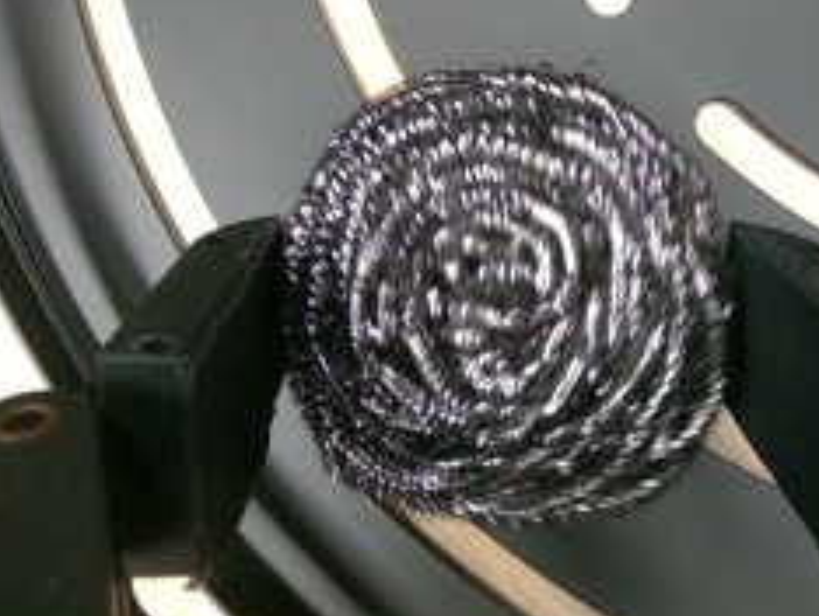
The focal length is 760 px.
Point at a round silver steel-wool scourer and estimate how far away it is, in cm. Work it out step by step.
Location: (505, 313)
Edge pixels: (505, 71), (505, 519)
Span in pixels = 519 - 71 = 448 px
Physical span ≈ 4.8 cm
Distance from the camera = focal length · physical span / span in pixels = 760 · 4.8 / 448 = 8.1 cm
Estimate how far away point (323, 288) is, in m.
0.082
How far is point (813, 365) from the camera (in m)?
0.074
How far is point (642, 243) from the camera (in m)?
0.077
